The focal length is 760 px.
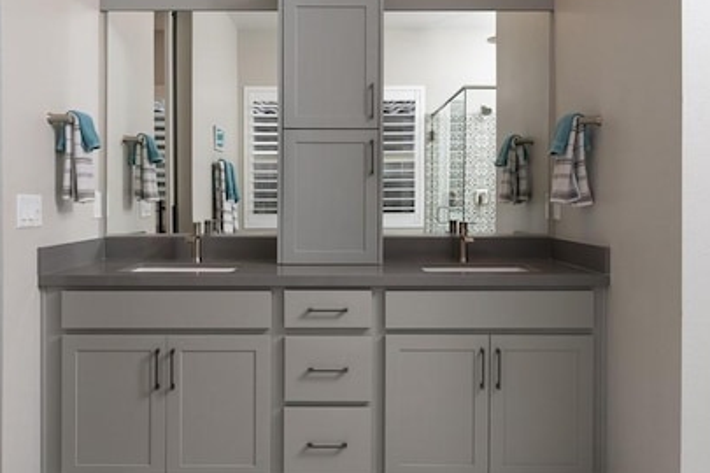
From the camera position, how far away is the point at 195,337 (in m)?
2.71

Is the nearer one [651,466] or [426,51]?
[651,466]

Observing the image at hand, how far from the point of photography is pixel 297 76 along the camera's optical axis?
317 cm

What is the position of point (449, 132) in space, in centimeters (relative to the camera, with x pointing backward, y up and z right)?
(-333, 46, 41)

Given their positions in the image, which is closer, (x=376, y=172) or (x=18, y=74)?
(x=18, y=74)

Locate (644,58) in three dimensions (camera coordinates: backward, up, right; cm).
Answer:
(-238, 55, 90)

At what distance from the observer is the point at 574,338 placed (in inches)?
108

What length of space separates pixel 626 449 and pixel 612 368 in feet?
0.92

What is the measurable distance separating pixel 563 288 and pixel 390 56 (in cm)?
126

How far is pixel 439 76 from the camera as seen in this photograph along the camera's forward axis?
332 centimetres

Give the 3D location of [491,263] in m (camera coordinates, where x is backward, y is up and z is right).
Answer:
(-3.27, -0.12, 0.59)

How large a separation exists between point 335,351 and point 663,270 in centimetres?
113

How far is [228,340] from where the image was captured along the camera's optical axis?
8.89ft

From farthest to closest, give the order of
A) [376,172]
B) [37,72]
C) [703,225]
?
[376,172] > [37,72] > [703,225]

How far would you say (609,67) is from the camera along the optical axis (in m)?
2.70

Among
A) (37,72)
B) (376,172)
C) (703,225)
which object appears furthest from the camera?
(376,172)

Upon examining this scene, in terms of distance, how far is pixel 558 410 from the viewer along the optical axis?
9.02 ft

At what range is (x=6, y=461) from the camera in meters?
2.37

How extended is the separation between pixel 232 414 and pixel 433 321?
0.80 meters

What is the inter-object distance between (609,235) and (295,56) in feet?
4.76

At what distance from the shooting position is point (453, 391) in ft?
9.00

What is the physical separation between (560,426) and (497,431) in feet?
0.75

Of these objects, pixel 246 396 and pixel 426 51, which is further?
pixel 426 51
